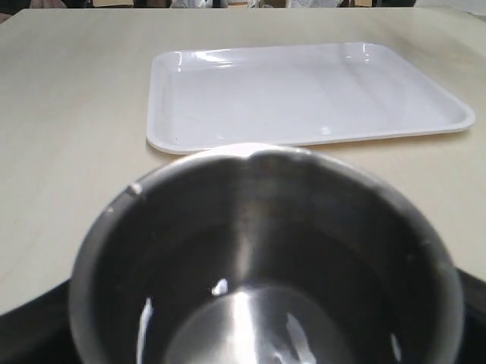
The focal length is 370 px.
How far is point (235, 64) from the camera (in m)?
0.409
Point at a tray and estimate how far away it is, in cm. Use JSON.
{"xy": [296, 95], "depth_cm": 35.3}
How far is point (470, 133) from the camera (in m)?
0.307
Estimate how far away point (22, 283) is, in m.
0.183
